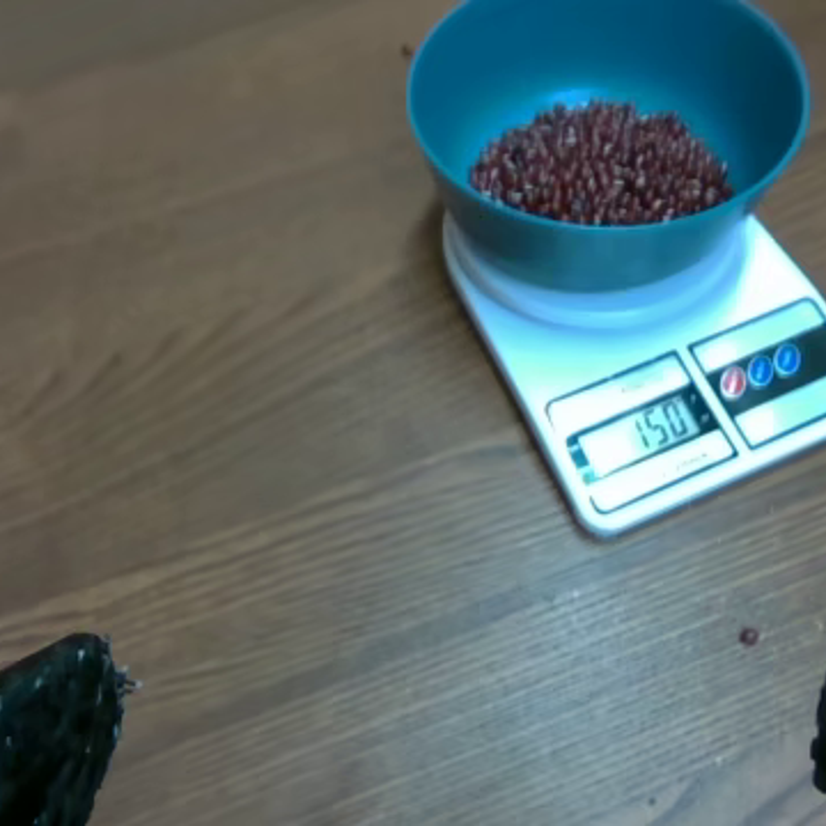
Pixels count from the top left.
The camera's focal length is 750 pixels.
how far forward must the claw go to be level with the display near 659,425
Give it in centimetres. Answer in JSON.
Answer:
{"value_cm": 22.2}
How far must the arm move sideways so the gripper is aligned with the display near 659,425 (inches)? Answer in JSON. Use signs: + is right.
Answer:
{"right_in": 3.1}
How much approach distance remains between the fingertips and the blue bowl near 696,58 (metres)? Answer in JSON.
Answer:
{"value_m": 0.330}
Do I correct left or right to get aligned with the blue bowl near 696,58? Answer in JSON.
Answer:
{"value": "right"}
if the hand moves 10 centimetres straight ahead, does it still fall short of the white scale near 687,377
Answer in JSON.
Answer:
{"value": true}
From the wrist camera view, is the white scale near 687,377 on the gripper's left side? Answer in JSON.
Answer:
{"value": false}
